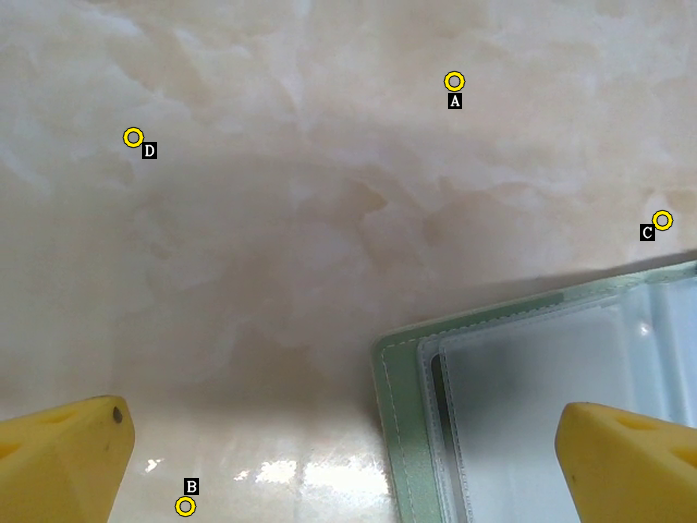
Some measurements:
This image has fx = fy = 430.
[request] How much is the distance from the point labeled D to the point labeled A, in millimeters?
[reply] Around 90 mm.
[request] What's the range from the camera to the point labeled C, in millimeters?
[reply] Depth: 127 mm.
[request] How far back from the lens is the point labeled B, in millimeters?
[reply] Approximately 118 mm.
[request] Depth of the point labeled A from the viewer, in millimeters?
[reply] It's 121 mm away.
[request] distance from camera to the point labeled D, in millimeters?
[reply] It's roughly 114 mm from the lens.
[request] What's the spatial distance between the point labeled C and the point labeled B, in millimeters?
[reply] I get 162 mm.
